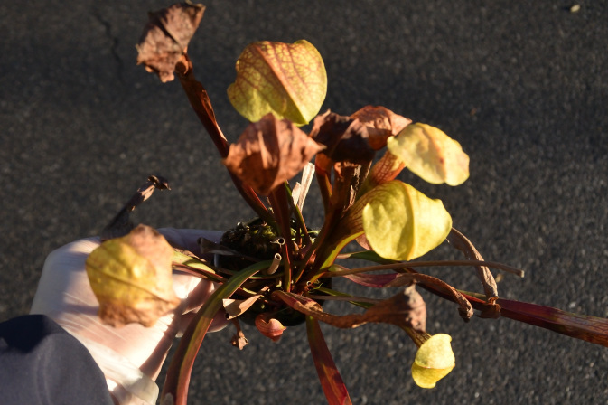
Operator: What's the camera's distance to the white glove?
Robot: 61 centimeters
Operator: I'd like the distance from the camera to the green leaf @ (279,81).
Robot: 47 centimeters
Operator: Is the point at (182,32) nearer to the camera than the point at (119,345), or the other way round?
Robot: the point at (182,32)
